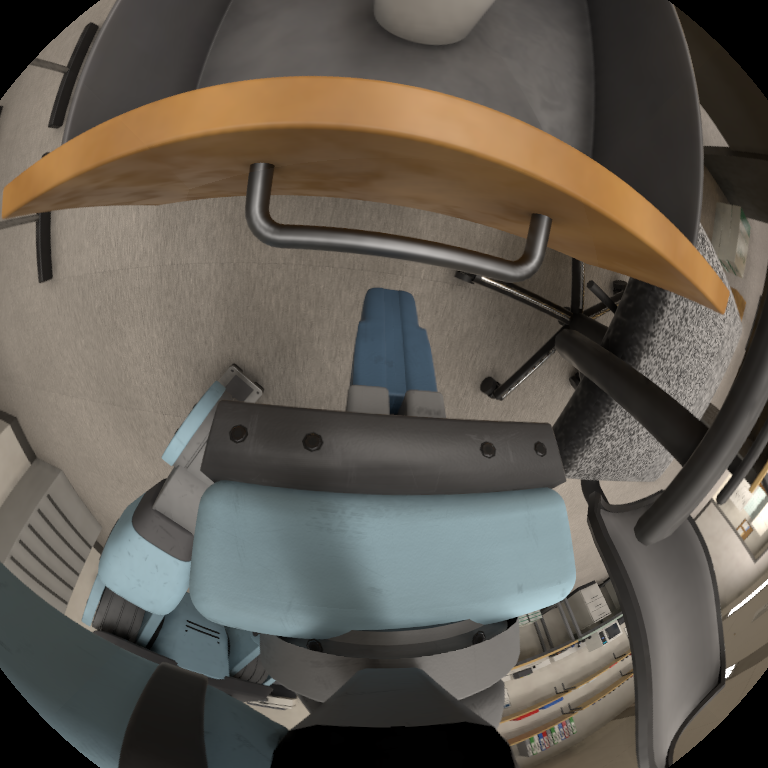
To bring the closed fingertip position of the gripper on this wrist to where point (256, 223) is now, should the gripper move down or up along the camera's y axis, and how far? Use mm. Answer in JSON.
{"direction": "up", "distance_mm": 33}

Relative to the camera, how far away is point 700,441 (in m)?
0.127

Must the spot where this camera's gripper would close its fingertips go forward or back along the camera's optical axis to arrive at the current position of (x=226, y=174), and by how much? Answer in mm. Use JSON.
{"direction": "back", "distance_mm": 37}

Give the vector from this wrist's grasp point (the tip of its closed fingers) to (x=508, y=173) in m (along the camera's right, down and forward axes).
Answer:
(0.035, -0.031, -0.068)

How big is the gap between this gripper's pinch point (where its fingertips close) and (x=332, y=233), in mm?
46

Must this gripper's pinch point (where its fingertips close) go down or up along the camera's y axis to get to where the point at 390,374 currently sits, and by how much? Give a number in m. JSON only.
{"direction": "down", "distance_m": 0.025}

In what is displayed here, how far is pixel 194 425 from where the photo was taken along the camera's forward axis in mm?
266

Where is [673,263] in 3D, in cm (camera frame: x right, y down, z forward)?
(12.0, -5.0, 6.8)

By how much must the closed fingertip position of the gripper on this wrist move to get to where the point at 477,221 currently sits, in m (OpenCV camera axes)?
(0.069, -0.091, 0.053)

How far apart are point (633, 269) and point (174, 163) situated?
9.52 inches

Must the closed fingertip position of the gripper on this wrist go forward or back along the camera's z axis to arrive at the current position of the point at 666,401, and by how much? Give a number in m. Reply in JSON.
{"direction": "forward", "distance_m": 0.043}

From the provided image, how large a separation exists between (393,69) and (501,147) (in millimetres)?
175

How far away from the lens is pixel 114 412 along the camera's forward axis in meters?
0.769

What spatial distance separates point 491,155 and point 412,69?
0.582 feet

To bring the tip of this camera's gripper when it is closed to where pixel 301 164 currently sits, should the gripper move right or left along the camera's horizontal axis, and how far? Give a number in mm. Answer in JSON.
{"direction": "left", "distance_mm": 31}

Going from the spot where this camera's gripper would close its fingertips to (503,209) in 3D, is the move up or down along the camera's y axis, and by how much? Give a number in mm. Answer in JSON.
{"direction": "up", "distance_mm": 56}

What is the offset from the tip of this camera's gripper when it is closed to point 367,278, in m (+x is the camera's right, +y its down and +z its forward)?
(-0.039, -0.226, 0.534)

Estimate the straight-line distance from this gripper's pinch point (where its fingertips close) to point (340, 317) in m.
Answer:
0.603

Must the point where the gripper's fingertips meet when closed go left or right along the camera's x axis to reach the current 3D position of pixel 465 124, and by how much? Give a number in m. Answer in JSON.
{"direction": "right", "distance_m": 0.021}

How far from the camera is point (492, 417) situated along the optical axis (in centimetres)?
90.9
